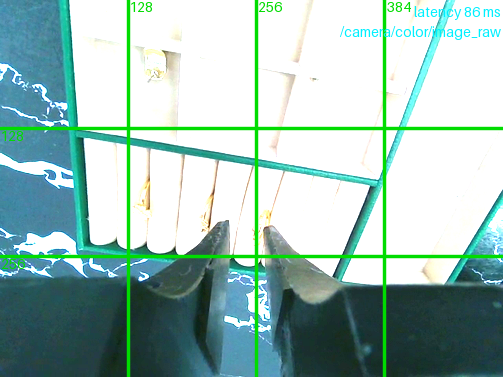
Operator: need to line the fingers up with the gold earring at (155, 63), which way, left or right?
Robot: left
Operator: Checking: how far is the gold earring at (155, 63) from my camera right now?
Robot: 14.0 centimeters
